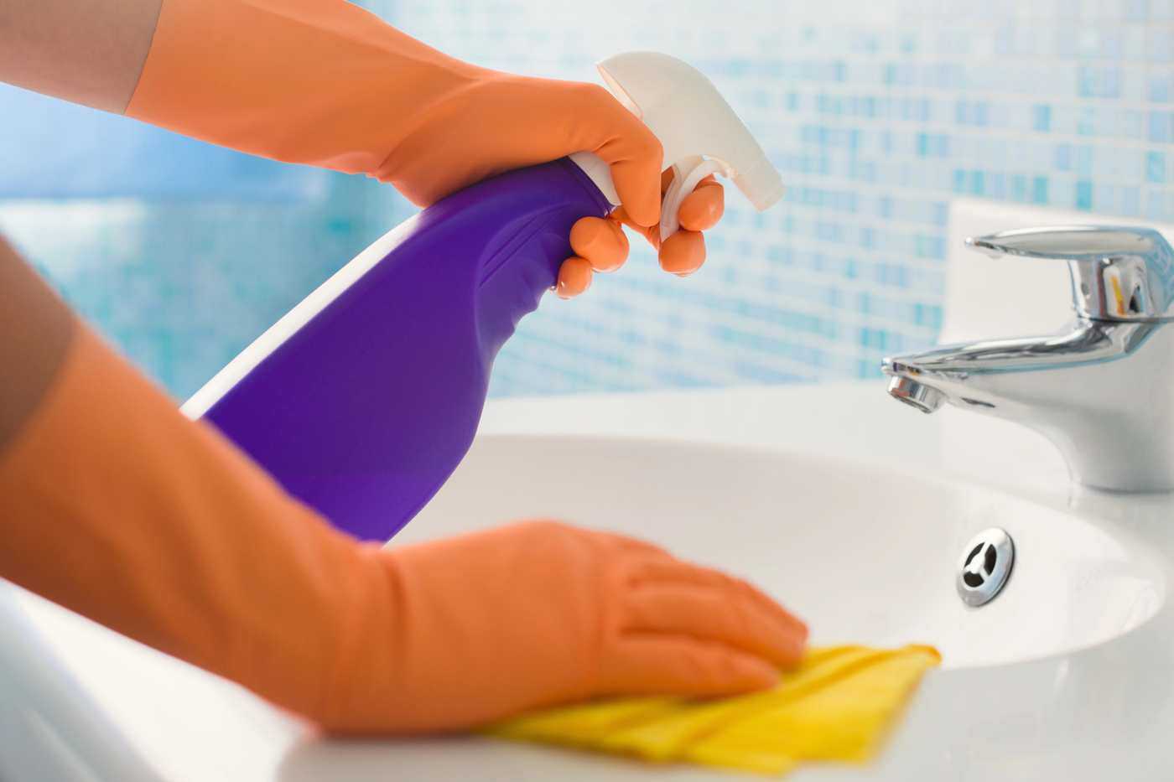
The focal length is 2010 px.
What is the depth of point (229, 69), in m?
0.797
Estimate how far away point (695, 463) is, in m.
0.950
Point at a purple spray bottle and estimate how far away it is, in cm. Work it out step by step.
Position in the image: (446, 315)
Edge pixels: (263, 465), (714, 90)
Apparent size = √((714 - 263)² + (465 - 90)²) = 587 px
True size ≈ 22.0 cm
Distance = focal length × true size / apparent size = 2010 × 22.0 / 587 = 75.3 cm
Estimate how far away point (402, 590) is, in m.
0.559
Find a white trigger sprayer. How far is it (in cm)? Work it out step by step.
Position in the image: (683, 132)
Edge pixels: (599, 64), (771, 204)
Apparent size = √((771 - 599)² + (204 - 64)²) = 222 px
True size ≈ 9.1 cm
Distance = focal length × true size / apparent size = 2010 × 9.1 / 222 = 82.4 cm
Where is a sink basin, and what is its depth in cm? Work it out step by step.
Position in the image: (824, 536)
Edge pixels: (460, 466), (1159, 601)
Apparent size = √((1159 - 460)² + (601 - 466)²) = 712 px
True size ≈ 31.6 cm
Distance = focal length × true size / apparent size = 2010 × 31.6 / 712 = 89.2 cm
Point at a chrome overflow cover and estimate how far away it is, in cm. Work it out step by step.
Position in the image: (985, 566)
Edge pixels: (968, 605), (1001, 530)
Apparent size = √((1001 - 968)² + (605 - 530)²) = 82 px
True size ≈ 3.4 cm
Distance = focal length × true size / apparent size = 2010 × 3.4 / 82 = 83.3 cm
